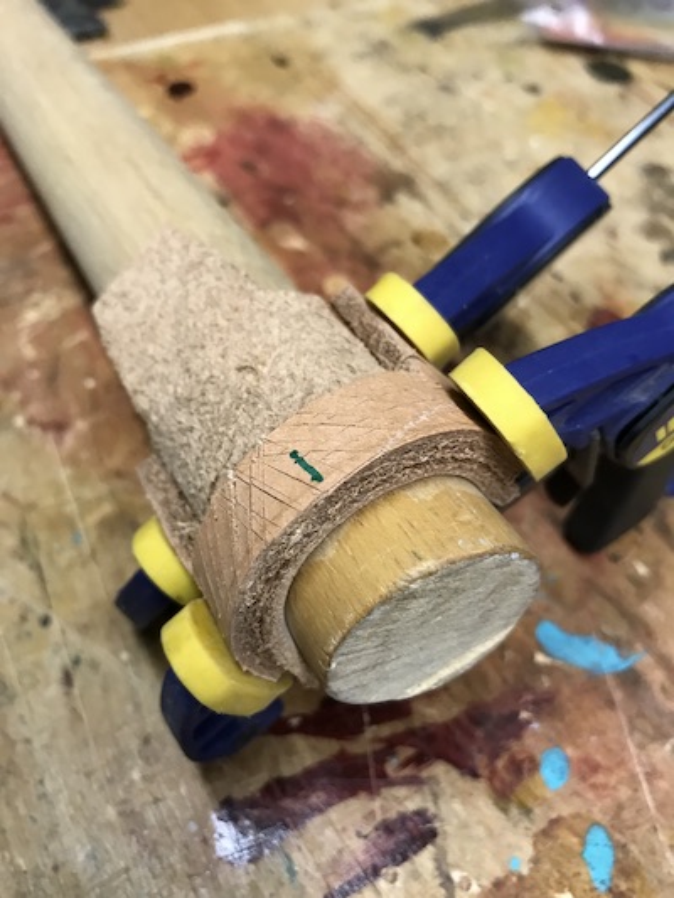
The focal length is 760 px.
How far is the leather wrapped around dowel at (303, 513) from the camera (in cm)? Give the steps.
Edges: (220, 628), (462, 401)
Physical span ~ 6.3 cm
Span in pixels = sqrt((462 - 220)**2 + (628 - 401)**2) = 332 px
Distance = focal length * physical span / span in pixels = 760 * 6.3 / 332 = 14.4 cm
